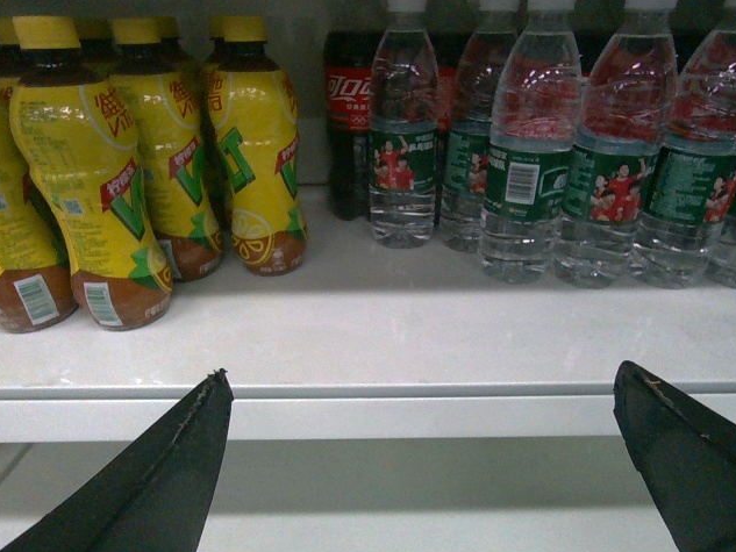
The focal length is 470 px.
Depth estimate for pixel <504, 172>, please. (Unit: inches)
approximately 14.3 in
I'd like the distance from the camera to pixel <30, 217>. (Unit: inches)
approximately 12.8 in
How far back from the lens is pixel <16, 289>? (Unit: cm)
approximately 32.9 cm
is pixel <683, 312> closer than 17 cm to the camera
no
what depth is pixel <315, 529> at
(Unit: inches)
approximately 18.6 in
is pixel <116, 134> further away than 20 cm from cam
yes
